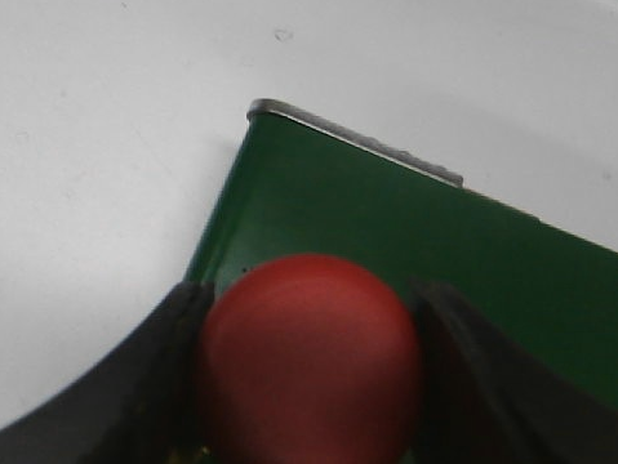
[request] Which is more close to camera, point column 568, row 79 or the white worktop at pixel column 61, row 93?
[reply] The closer one is the white worktop at pixel column 61, row 93.
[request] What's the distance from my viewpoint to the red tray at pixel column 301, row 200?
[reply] I can't see the red tray here.
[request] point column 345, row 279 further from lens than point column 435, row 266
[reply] No
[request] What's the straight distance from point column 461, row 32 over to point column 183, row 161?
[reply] Approximately 15.9 cm.
